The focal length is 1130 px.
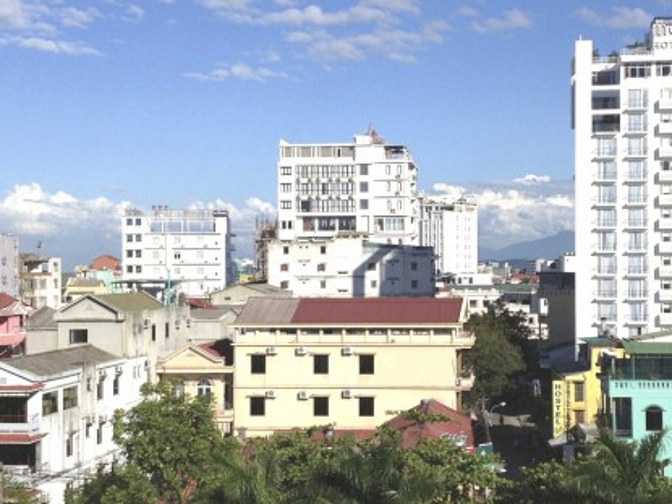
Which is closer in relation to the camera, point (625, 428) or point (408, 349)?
point (625, 428)

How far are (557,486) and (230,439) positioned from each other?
39.8 ft

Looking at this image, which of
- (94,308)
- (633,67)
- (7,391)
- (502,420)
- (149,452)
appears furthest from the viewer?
(633,67)

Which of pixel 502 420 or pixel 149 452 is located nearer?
pixel 149 452

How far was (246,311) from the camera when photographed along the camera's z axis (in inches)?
1736

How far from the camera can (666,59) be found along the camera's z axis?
66968 mm

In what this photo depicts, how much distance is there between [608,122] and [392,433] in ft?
153

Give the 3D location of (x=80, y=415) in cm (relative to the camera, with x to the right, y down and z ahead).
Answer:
(-893, 572, 4027)

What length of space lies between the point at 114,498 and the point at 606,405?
16.9 meters

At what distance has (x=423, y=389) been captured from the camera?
139 feet

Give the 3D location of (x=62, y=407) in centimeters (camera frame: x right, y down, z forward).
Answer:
(-920, 524, 3885)

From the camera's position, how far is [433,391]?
4258cm

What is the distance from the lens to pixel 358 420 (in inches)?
1686

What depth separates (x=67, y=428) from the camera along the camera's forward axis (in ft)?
128

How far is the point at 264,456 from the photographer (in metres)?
23.5

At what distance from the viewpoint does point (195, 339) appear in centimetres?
5274

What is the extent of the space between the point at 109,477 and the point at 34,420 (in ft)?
21.6

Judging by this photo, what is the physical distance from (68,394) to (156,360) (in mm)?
8614

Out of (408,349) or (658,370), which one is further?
(408,349)

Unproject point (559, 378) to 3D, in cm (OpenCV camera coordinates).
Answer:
(983, 556, 4948)

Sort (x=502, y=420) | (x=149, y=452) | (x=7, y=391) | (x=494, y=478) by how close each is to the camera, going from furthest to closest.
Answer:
(x=502, y=420) → (x=7, y=391) → (x=149, y=452) → (x=494, y=478)

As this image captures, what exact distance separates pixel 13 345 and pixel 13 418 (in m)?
21.5

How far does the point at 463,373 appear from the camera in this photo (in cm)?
4792
